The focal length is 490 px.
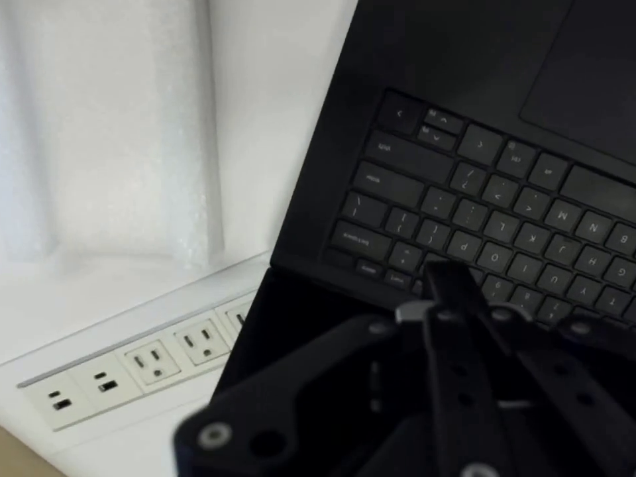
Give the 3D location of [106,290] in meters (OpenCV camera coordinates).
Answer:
(-0.131, 0.033, 0.315)

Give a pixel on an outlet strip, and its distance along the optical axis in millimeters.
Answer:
(147, 364), 329 millimeters

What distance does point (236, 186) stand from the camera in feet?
0.927

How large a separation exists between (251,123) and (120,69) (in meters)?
0.070

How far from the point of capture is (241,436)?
86 mm

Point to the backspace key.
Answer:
(362, 239)

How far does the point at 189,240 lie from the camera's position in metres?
0.269

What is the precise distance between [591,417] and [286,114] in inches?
8.61

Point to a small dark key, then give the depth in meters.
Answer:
(338, 258), 0.283 meters

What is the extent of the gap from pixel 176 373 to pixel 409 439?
0.274 metres

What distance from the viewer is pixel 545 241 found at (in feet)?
0.873

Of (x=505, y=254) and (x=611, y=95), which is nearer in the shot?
(x=611, y=95)

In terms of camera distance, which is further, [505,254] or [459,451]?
[505,254]

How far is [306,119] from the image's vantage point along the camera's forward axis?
0.264m

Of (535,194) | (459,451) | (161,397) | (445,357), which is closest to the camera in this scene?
(459,451)

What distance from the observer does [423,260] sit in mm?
279

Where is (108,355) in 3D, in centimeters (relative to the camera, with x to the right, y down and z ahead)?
(-13.6, 7.7, 33.0)

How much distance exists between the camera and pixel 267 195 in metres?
0.282

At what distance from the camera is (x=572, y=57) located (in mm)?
234

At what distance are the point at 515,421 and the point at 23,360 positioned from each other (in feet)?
1.132
